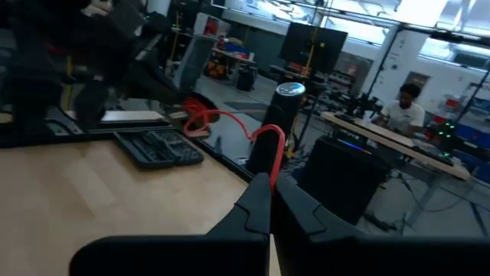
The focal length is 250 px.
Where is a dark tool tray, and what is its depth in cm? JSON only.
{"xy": [157, 149], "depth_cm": 62.2}
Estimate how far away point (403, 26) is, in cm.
445.4
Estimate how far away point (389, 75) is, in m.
4.668
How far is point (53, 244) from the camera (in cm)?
32.5
